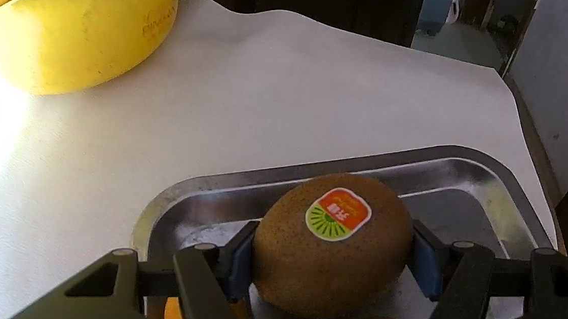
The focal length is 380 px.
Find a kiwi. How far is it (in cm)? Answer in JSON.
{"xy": [325, 258], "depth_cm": 11.1}
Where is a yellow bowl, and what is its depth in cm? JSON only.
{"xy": [69, 37], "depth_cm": 17.6}
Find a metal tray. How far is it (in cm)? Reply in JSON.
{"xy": [460, 192], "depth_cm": 20.3}
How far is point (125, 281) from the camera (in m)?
0.074
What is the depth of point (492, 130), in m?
0.274
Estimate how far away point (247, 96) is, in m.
0.255
